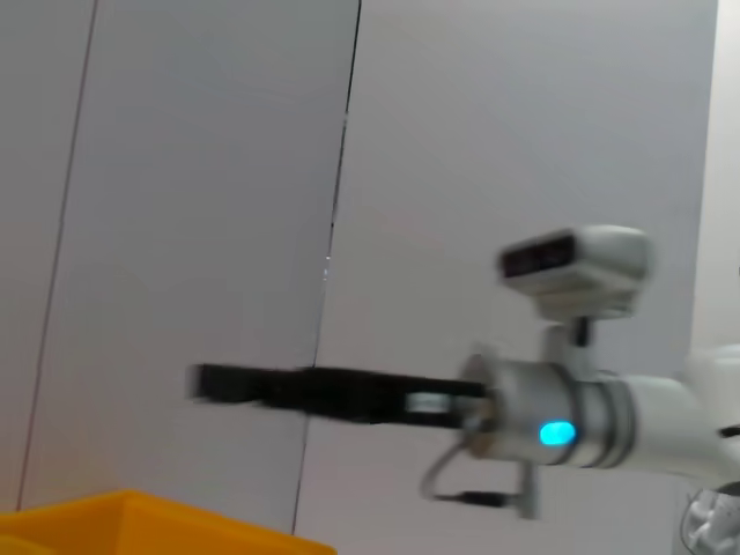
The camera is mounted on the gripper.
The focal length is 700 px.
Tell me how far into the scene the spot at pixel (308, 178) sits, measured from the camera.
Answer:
80.2 centimetres
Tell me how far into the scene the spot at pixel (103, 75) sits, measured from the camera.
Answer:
50.3 centimetres
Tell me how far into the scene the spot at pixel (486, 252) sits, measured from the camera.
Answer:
79.4 centimetres
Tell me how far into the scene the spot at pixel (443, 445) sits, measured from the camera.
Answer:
78.6 centimetres
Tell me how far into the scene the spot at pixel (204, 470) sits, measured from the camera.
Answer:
66.0 centimetres
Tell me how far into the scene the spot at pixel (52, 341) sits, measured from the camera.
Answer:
48.0 centimetres
